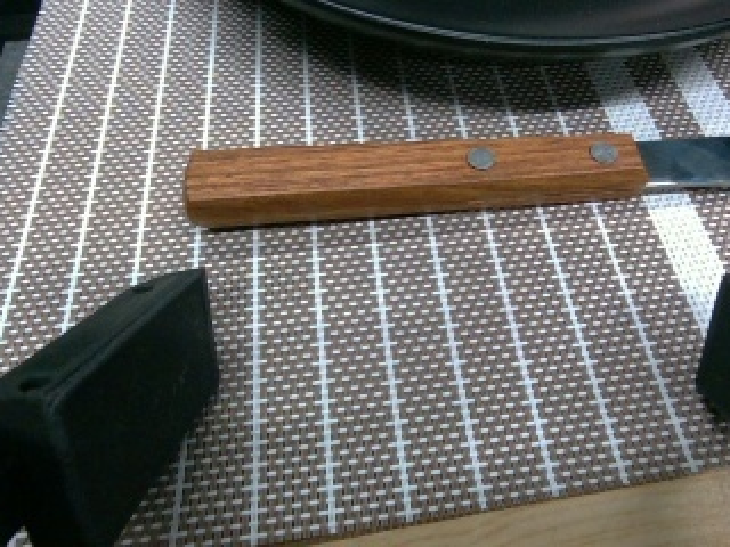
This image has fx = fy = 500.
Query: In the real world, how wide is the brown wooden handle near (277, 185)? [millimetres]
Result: 15 mm
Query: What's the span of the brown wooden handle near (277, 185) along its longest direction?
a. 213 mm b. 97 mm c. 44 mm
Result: b.
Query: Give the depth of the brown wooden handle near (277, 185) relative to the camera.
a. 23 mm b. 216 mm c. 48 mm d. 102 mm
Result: d.
